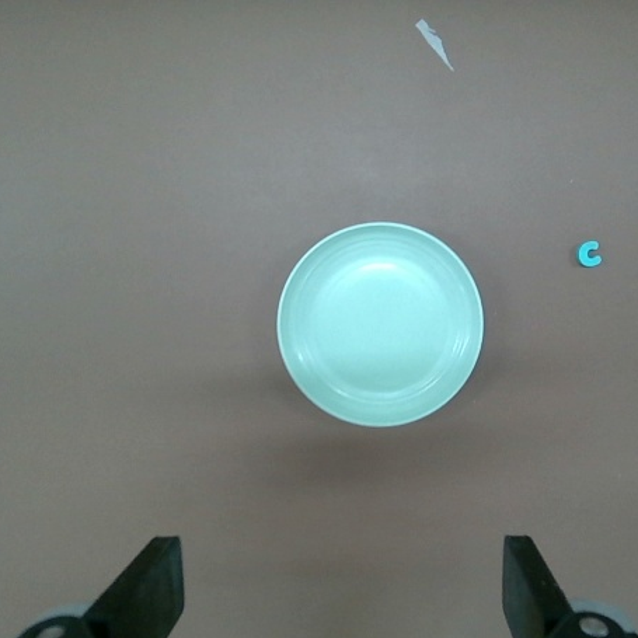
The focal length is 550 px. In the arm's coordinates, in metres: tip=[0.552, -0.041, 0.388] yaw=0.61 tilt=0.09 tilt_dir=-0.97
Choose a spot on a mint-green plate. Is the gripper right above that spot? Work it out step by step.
Mint-green plate: at (379, 311)
Spot straight below the gripper: (368, 336)
Error right in the image: about 0.012 m
Error up in the image: about 0.024 m
Image right, in the arm's axes = (cos(yaw), sin(yaw)) = (cos(0.61), sin(0.61)) = (0.820, 0.573)
Image up, in the arm's axes = (-sin(yaw), cos(yaw)) = (-0.573, 0.820)
Move = error right * image right + error up * image up = 0.012 * (0.820, 0.573) + 0.024 * (-0.573, 0.820) = (-0.004, 0.027) m
Goal = tip + move = (0.552, -0.041) + (-0.004, 0.027) = (0.548, -0.014) m
Length of the move = sqrt((-0.004)^2 + 0.027^2) = 0.027 m
Lined up (within 0.02 m)? 0.027 >= 0.02, so no
